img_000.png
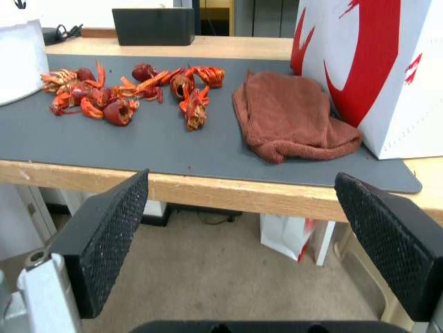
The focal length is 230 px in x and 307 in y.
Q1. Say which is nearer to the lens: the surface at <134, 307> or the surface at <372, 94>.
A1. The surface at <372, 94>, it seems.

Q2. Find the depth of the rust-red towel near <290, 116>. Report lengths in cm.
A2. About 30.2 cm from the camera.

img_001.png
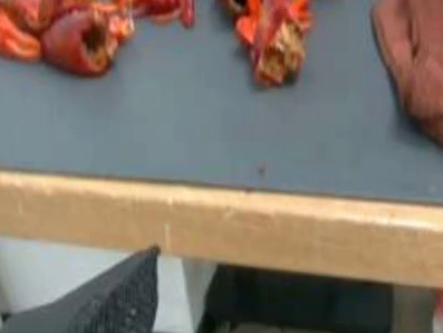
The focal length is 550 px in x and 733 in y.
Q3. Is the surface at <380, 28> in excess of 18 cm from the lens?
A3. Yes

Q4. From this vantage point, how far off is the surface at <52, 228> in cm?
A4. The surface at <52, 228> sits about 25.9 cm away.

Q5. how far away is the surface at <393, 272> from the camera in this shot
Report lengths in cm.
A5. I'd say 20.9 cm.

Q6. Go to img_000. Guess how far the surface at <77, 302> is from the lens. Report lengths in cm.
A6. Approximately 7.1 cm.

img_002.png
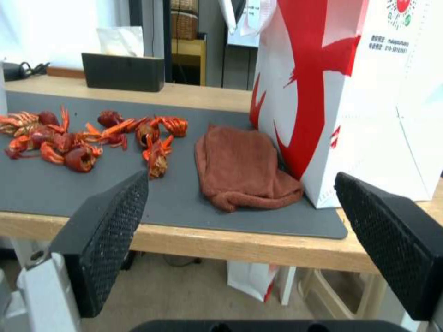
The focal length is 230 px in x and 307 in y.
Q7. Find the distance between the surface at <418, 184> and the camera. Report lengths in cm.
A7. Looks like 33.2 cm.

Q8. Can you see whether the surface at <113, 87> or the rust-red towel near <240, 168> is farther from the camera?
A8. The farther one is the surface at <113, 87>.

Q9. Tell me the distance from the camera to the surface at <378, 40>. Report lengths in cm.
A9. I'd estimate 24.0 cm.

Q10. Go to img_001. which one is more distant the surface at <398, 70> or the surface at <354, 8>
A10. The farther one is the surface at <354, 8>.

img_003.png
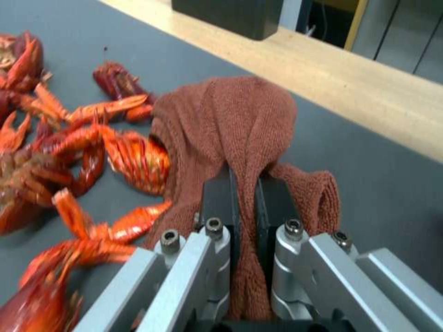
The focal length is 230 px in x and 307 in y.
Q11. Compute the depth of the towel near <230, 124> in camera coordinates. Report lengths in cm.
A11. 14.0 cm, roughly.

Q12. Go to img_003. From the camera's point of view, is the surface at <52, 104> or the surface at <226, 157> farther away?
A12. The surface at <52, 104> is the more distant one.

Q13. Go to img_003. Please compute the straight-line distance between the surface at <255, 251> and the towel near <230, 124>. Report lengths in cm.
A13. I get 6.3 cm.

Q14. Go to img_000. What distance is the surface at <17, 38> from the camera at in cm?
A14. The depth is 36.7 cm.

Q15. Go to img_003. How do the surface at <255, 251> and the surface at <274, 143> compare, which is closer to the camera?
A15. I'd say the surface at <255, 251>.

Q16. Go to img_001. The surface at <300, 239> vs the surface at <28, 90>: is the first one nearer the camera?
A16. Yes

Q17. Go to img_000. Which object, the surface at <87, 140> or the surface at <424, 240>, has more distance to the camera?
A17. It's the surface at <87, 140>.

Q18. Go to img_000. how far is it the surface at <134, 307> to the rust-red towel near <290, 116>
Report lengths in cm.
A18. roughly 100.5 cm

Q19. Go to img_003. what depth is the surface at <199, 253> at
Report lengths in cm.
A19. Somewhere near 7.1 cm.

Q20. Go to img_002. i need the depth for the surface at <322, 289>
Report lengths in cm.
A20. The depth is 109.6 cm.

